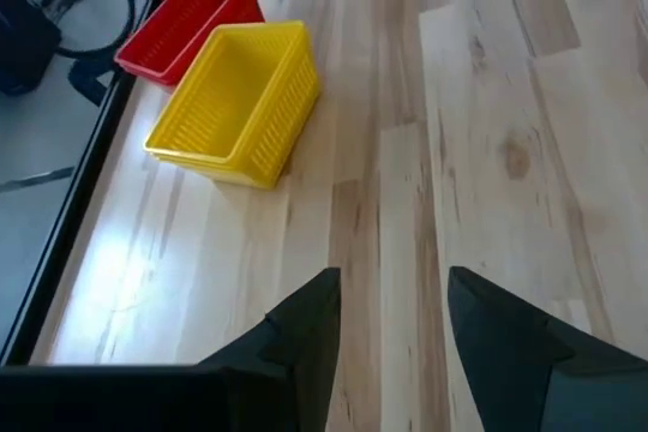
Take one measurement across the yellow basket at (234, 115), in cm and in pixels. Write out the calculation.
Real size ~ 12.3 cm
Edges: (189, 71), (303, 125)
Size in pixels = sqrt((303 - 189)**2 + (125 - 71)**2) = 126 px
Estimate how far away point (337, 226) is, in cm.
33.1
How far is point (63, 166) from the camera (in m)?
2.27
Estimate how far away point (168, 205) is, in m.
0.42
